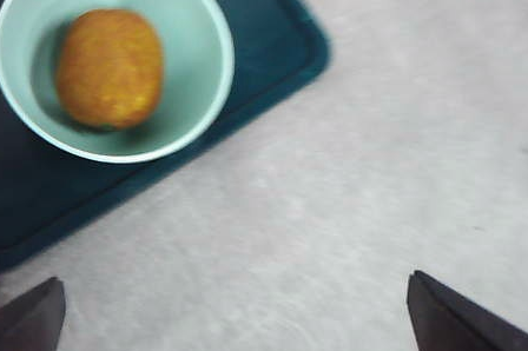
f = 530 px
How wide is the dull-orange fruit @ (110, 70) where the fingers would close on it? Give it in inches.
2in.
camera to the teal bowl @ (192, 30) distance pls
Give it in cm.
32cm.
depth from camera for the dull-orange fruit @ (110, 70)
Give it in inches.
11in.
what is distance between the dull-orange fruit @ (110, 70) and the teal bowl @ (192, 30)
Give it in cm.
6cm.
